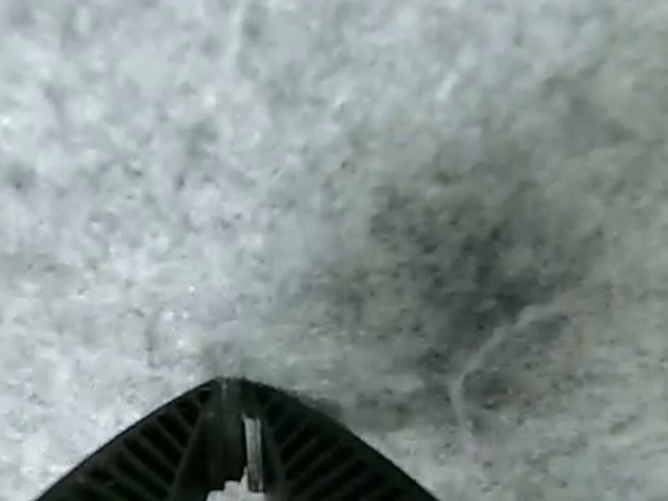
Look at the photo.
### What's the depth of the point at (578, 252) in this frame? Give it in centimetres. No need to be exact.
~13 centimetres

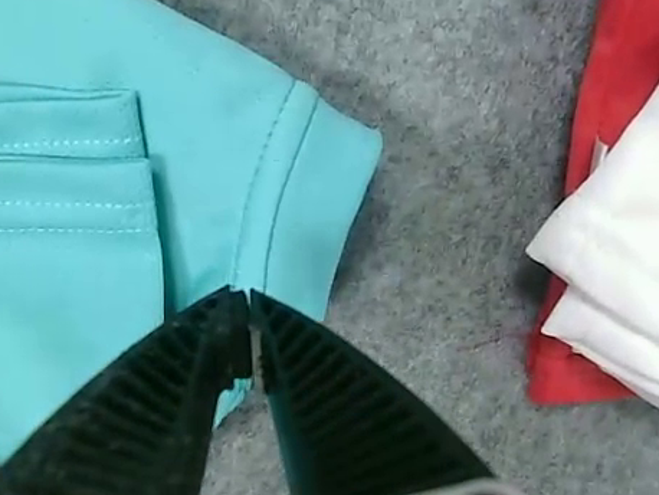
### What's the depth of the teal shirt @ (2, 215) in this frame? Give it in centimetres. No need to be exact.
~15 centimetres

